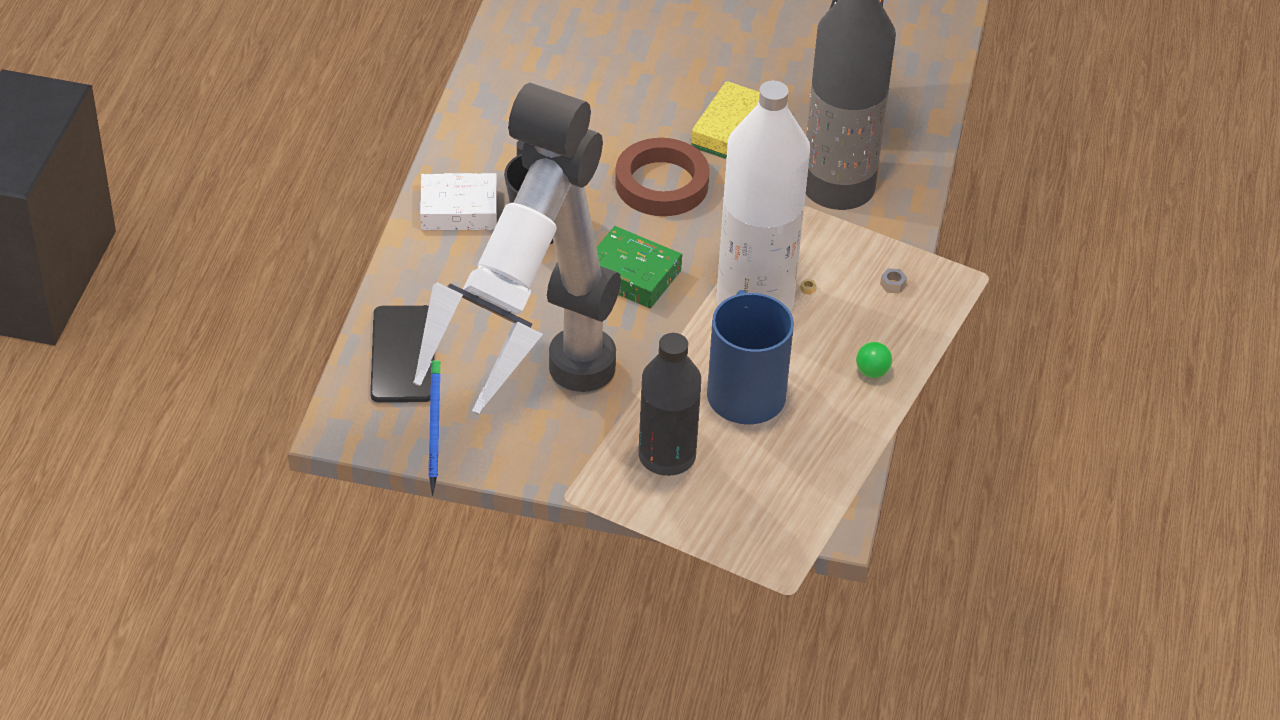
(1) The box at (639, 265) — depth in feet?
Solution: 9.5
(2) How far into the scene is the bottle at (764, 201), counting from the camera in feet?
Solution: 9.0
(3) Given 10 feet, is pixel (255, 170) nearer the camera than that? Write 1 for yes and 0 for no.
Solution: 0
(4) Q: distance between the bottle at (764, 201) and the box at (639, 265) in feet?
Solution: 0.7
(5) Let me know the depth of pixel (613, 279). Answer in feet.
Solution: 8.9
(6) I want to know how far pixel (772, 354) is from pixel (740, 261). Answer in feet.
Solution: 0.5
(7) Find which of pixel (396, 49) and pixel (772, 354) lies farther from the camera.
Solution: pixel (396, 49)
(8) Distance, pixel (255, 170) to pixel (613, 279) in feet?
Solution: 5.3
